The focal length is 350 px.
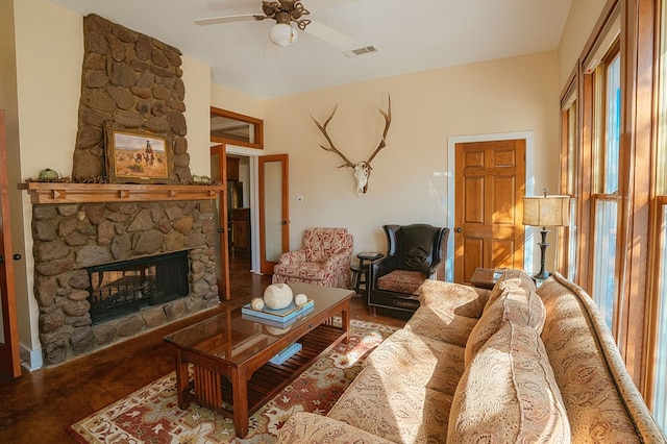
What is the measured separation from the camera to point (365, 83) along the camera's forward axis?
4848 millimetres

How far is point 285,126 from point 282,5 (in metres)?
3.11

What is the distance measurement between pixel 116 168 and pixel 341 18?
2459mm

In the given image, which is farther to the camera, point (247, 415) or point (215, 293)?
point (215, 293)

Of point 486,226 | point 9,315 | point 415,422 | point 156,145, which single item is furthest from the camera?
point 486,226

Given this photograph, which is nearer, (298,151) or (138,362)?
(138,362)

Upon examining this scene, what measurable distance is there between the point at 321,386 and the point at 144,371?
1436 millimetres

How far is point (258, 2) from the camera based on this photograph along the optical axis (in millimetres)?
2855

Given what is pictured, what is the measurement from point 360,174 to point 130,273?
303 cm

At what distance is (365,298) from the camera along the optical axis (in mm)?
4520

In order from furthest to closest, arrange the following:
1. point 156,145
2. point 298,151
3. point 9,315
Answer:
point 298,151 → point 156,145 → point 9,315

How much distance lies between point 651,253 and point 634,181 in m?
0.30

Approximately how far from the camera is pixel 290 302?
8.32 feet

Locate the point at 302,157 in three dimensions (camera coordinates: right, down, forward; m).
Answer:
(-0.48, -1.01, 5.48)

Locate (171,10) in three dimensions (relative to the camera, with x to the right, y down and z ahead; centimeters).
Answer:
(-140, -182, 300)

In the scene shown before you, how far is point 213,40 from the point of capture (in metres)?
3.53

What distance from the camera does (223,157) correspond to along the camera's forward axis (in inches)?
173

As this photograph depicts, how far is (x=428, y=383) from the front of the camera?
5.46 feet

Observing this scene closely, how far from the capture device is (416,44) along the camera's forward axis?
12.1ft

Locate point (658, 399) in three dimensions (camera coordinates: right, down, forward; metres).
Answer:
(1.28, 0.70, 1.37)

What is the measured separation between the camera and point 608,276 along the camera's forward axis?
217 centimetres

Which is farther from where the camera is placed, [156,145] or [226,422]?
[156,145]

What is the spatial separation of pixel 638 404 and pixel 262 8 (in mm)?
3150
